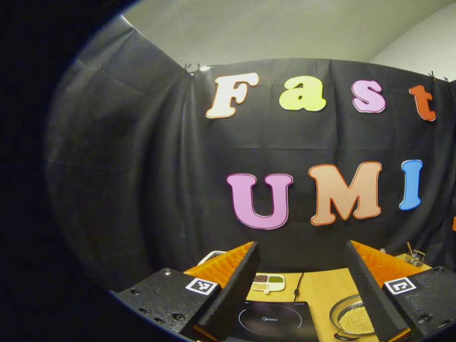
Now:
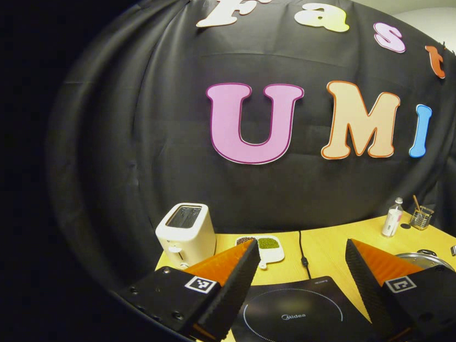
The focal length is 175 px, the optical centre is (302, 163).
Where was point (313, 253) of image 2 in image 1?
[306, 288]
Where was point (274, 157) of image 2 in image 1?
[278, 224]
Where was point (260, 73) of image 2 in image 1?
[260, 164]
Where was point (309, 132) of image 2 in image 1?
[302, 206]
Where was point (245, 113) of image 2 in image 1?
[254, 195]
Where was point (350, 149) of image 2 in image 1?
[335, 216]
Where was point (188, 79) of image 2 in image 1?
[212, 168]
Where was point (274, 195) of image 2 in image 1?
[282, 249]
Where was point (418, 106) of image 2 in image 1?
[404, 163]
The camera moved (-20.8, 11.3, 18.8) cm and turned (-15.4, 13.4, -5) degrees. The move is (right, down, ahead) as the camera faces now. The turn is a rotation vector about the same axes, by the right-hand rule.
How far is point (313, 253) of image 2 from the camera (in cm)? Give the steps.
In image 1: (306, 288)
Lens distortion: too large to triangulate
Depth: about 50.0 cm
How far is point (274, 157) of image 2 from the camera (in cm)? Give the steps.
In image 1: (278, 224)
Lens distortion: too large to triangulate
Depth: about 55.6 cm
